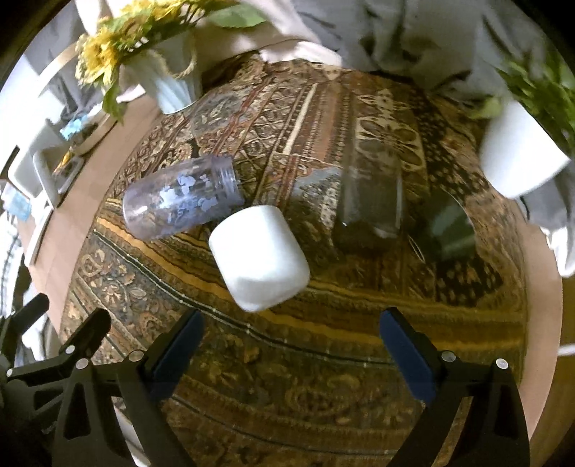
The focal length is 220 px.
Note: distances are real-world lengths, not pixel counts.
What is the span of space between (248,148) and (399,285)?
24.3 centimetres

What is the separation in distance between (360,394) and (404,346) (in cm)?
12.0

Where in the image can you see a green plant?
(521, 151)

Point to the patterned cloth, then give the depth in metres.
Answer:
(323, 359), 0.174 metres

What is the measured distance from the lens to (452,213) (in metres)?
0.15

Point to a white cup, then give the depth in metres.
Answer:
[259, 257], 0.150 metres

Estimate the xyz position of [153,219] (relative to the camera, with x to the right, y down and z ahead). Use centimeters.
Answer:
(-13.2, -2.6, 18.4)

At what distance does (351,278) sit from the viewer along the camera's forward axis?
200 millimetres

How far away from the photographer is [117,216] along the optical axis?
249mm

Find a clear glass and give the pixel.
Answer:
(372, 194)

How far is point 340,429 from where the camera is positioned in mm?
145

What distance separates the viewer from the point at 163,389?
0.06 m

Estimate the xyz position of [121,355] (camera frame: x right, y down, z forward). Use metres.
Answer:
(-0.197, 0.128, 0.177)

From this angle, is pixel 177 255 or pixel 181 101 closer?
pixel 177 255

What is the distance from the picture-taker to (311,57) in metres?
0.31

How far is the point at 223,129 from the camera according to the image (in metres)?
0.29

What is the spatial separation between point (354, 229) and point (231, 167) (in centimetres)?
12.0

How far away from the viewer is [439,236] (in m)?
0.17

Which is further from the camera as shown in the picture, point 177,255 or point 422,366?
point 177,255

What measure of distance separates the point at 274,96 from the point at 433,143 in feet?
0.90

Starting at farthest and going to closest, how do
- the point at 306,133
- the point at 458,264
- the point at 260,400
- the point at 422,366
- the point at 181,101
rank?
the point at 181,101
the point at 306,133
the point at 458,264
the point at 260,400
the point at 422,366
